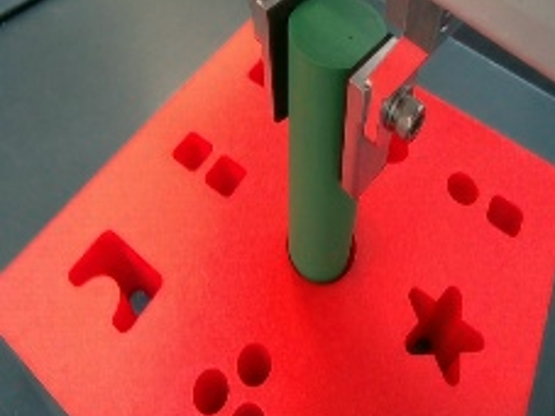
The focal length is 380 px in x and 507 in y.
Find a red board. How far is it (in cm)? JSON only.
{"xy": [245, 387], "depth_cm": 16.4}
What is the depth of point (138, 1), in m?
0.372
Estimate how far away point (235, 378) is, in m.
0.165
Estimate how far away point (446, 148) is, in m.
0.233
